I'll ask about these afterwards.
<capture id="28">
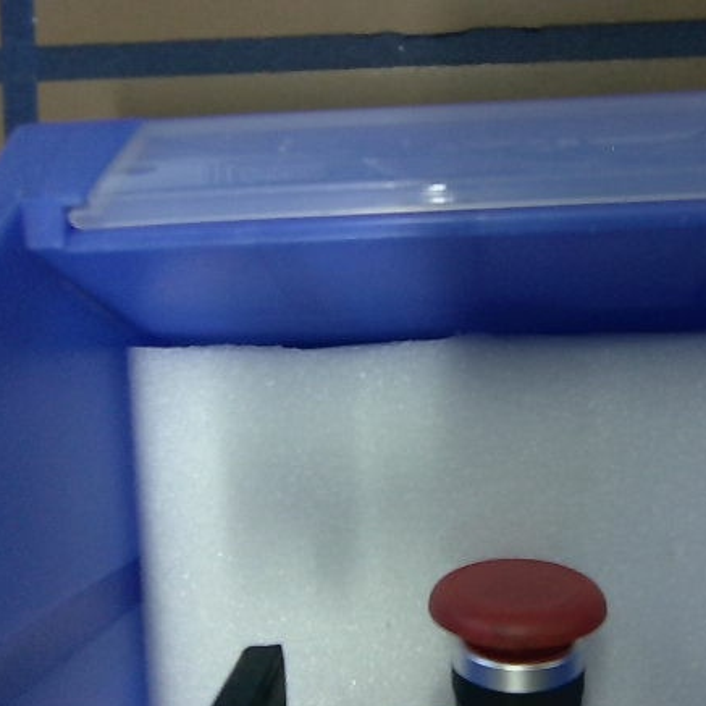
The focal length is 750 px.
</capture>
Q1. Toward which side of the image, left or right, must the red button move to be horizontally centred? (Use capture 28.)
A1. Left

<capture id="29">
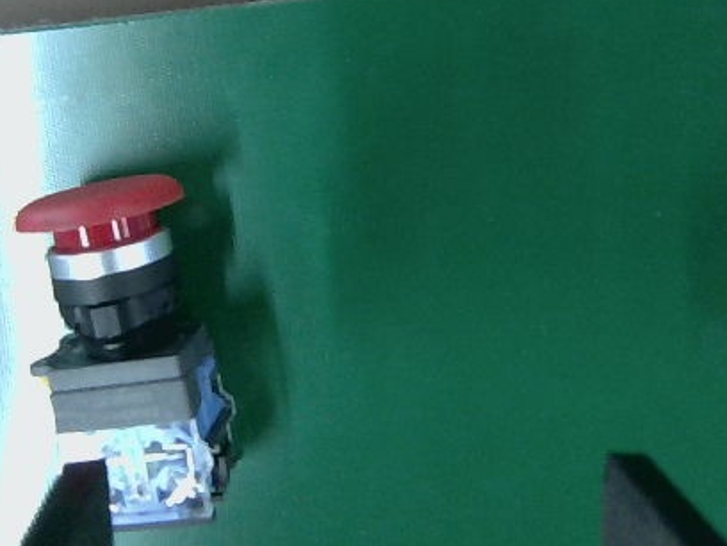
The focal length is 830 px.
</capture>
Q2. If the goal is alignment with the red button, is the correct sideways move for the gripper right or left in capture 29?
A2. Left

